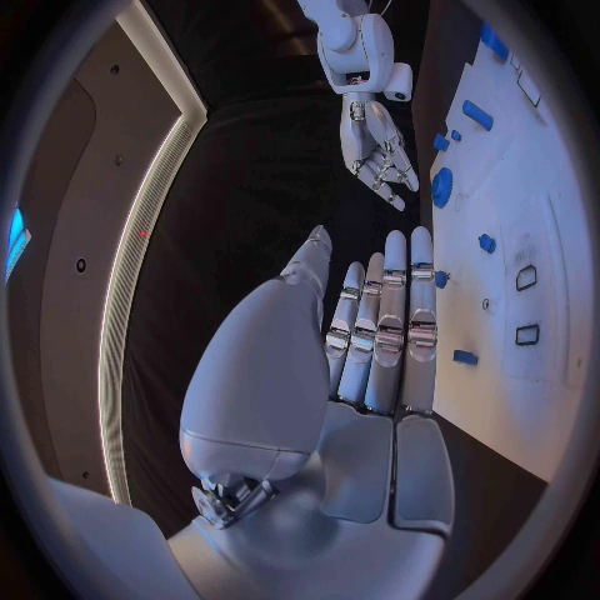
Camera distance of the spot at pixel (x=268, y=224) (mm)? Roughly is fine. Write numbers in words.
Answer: seven hundred five millimetres
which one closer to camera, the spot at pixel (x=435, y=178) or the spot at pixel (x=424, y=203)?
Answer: the spot at pixel (x=435, y=178)
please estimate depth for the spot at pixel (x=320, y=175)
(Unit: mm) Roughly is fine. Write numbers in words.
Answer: six hundred ninety-two millimetres
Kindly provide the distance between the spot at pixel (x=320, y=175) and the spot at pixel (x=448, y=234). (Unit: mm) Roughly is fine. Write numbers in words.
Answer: six hundred twenty-four millimetres
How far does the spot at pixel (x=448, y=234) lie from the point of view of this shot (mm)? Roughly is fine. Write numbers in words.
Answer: two hundred twelve millimetres
